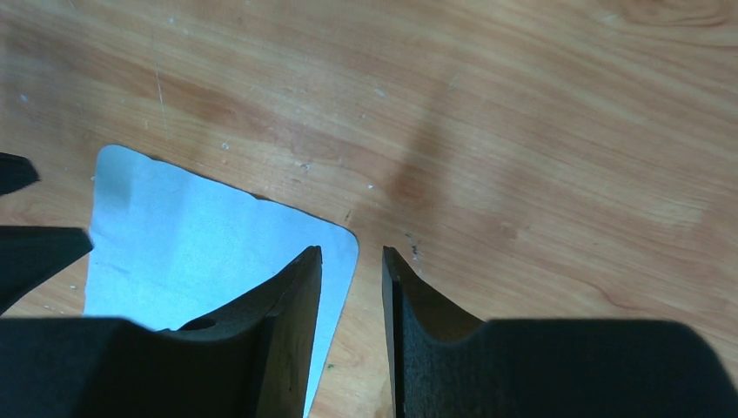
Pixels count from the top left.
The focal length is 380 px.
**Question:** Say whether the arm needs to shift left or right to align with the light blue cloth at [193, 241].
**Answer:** Left

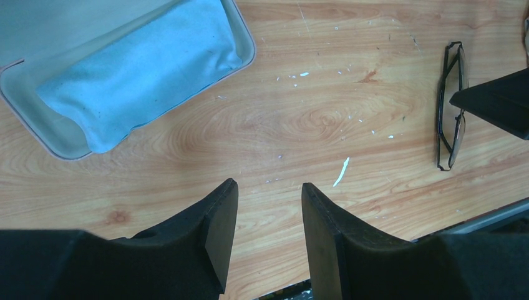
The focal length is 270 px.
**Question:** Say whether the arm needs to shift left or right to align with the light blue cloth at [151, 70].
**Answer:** Left

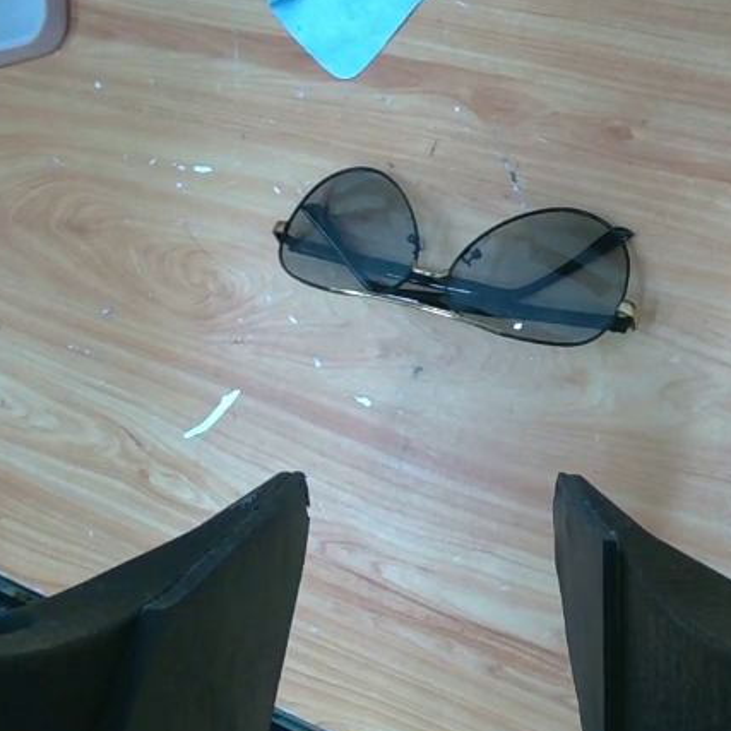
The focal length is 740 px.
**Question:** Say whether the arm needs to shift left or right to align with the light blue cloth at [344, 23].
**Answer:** Left

